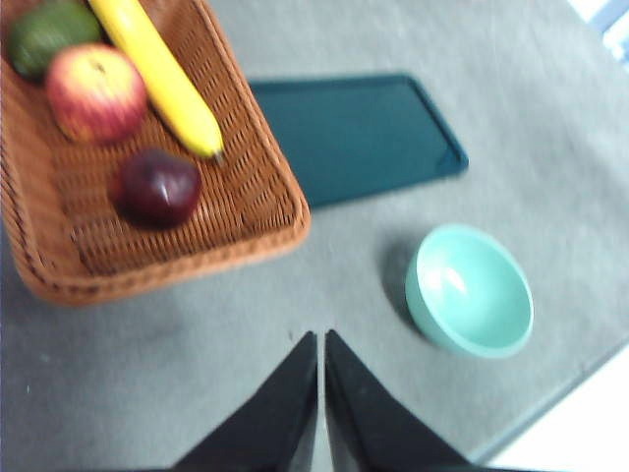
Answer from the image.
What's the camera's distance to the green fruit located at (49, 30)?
0.343 metres.
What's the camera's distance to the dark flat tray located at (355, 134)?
0.502 metres.
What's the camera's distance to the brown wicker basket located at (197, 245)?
0.365 metres.
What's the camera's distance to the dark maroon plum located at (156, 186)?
0.307 metres.
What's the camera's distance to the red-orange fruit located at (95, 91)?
0.318 metres.
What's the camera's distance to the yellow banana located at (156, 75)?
0.375 metres.
